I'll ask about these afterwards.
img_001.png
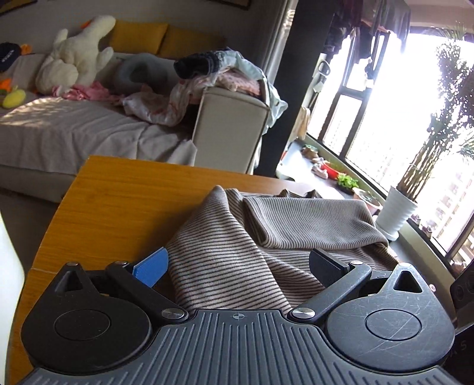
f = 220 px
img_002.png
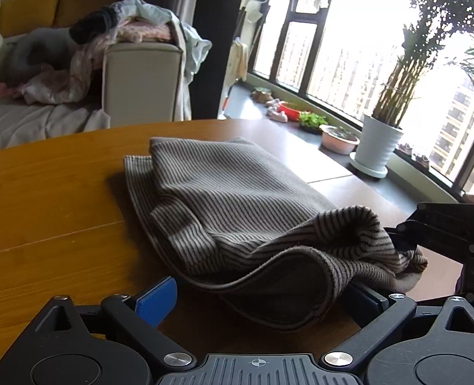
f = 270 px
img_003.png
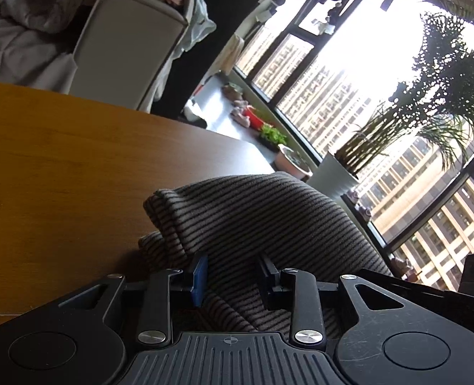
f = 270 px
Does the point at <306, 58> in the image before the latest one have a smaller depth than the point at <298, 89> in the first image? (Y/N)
N
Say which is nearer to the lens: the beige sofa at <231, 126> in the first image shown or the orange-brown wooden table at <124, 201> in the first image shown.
The orange-brown wooden table
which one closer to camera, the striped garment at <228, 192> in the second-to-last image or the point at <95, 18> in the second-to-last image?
The striped garment at <228, 192> in the second-to-last image
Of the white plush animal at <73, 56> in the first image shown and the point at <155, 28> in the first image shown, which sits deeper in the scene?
The point at <155, 28> in the first image shown
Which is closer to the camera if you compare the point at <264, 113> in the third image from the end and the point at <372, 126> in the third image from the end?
The point at <264, 113> in the third image from the end
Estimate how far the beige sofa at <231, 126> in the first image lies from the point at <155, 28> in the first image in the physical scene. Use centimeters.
102.4 cm
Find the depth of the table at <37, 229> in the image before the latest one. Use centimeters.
22.8 cm
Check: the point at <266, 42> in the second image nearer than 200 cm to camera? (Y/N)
N
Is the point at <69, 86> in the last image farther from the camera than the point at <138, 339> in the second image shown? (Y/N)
Y
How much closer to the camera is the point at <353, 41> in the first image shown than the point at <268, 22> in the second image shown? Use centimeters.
127.5 cm
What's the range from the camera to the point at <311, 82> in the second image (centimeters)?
289.9 cm
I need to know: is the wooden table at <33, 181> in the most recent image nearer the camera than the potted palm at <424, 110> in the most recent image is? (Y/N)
Y
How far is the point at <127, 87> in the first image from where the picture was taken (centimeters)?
99.1 cm
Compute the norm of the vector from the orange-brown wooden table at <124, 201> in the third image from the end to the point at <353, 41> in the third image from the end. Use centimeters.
332.3 cm
